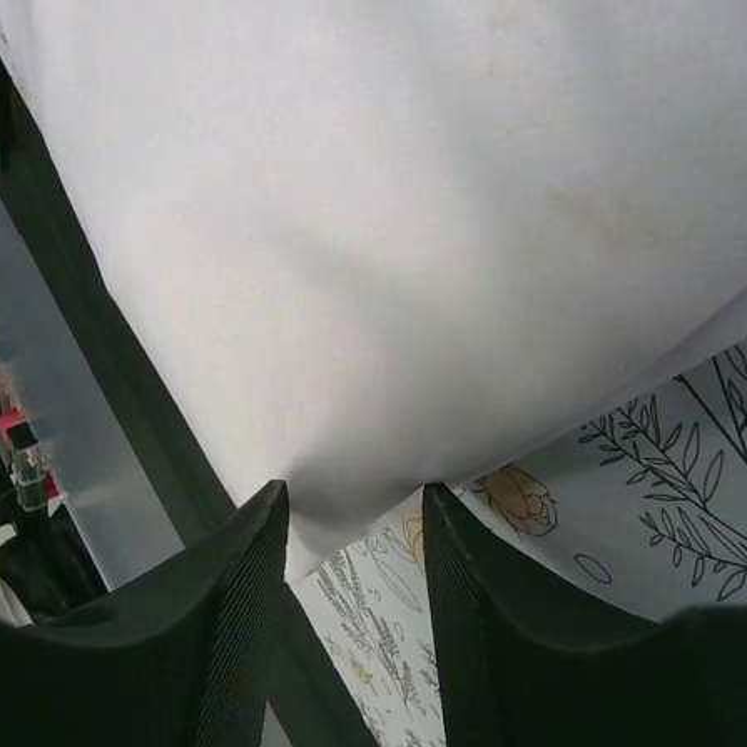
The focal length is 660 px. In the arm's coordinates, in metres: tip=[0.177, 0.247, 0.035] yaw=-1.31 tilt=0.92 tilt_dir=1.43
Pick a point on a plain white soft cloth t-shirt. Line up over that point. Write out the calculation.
Plain white soft cloth t-shirt: at (401, 234)
Where the gripper would land: (353, 492)
Error right in the image ≈ 0.011 m
Error up in the image ≈ 0.061 m
Image right, in the arm's axes = (cos(yaw), sin(yaw)) = (cos(-1.31), sin(-1.31)) = (0.258, -0.966)
Image up, in the arm's axes = (-sin(yaw), cos(yaw)) = (0.966, 0.258)
Move = error right × image right + error up × image up = 0.011 × (0.258, -0.966) + 0.061 × (0.966, 0.258) = (0.062, 0.005) m
New position = tip + move = (0.177, 0.247) + (0.062, 0.005) = (0.239, 0.252) m
Distance to move = √(0.062² + 0.005²) = 0.062 m
Lined up already (within 0.02 m)? 0.062 ≥ 0.02, so no
